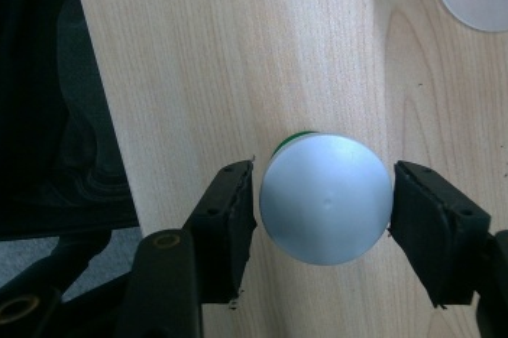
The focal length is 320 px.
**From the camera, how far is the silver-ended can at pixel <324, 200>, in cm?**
Depth: 8.5 centimetres.

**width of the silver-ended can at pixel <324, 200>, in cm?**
Somewhere near 3.7 centimetres.

